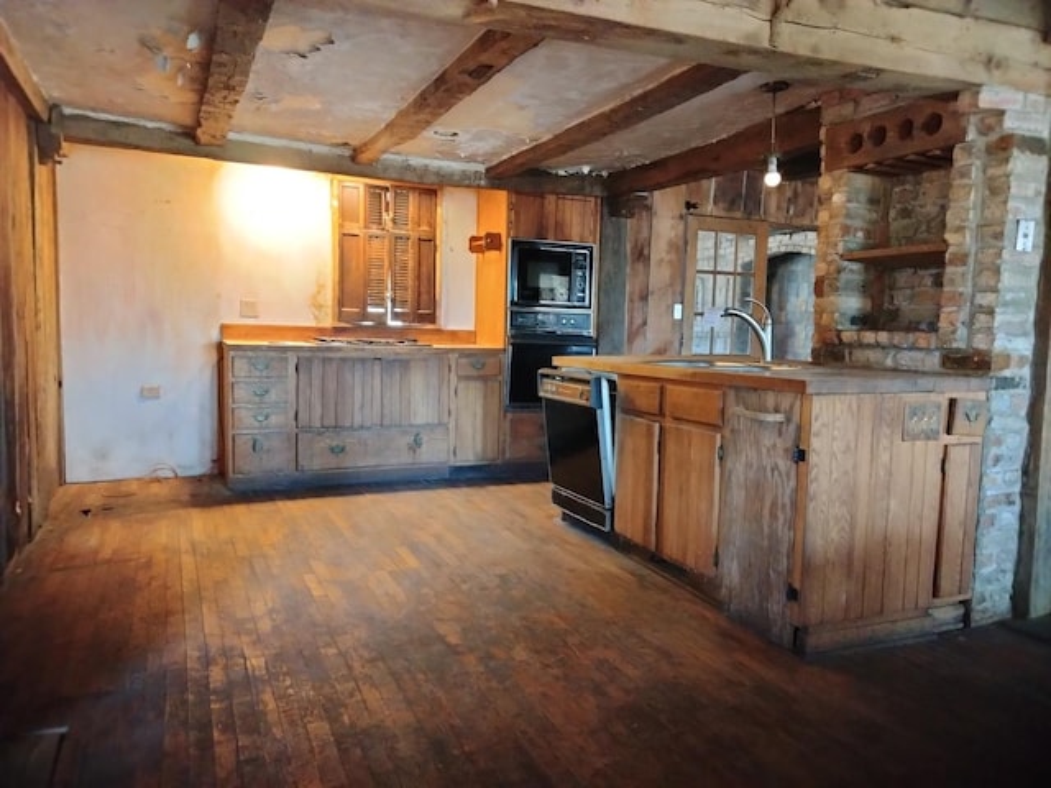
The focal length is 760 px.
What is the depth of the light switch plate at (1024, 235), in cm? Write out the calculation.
Endpoints: (1026, 218), (1023, 252)
True size ≈ 12.9 cm
Size in pixels = √((1026 - 1023)² + (252 - 218)²) = 34 px
Depth = focal length · true size / size in pixels = 760 · 12.9 / 34 = 288.4 cm
